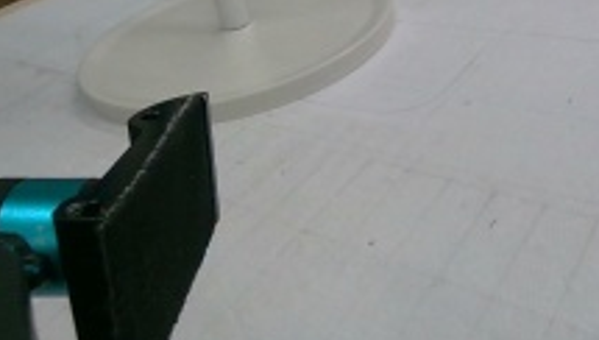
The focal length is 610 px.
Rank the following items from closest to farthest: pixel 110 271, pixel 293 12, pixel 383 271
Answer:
pixel 110 271 → pixel 383 271 → pixel 293 12

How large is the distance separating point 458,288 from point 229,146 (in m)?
0.144

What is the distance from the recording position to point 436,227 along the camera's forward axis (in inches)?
8.82

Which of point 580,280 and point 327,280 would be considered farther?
point 327,280

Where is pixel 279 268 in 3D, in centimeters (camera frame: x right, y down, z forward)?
(-0.6, 3.5, 22.7)

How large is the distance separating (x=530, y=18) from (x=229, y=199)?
208 millimetres

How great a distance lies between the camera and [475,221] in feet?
0.724

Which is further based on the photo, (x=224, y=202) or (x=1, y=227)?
(x=224, y=202)

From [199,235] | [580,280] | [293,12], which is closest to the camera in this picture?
[199,235]

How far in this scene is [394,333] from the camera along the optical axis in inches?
7.58

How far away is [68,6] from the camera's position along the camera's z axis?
56.2 centimetres

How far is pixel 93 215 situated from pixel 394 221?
0.568 ft

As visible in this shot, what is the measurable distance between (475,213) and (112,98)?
8.64 inches

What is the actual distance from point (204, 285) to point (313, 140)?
0.092 meters

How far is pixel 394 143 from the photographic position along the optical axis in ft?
0.891

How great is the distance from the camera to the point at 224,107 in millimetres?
320

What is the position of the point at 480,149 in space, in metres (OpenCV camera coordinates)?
(0.078, -0.009, 0.254)

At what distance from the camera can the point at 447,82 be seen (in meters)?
0.303

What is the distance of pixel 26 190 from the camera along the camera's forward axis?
8.4cm

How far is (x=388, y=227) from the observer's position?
0.230m

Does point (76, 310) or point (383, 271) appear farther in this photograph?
point (383, 271)

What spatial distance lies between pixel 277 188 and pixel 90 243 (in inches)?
7.77

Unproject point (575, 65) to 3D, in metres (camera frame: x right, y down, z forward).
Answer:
(0.138, -0.052, 0.288)
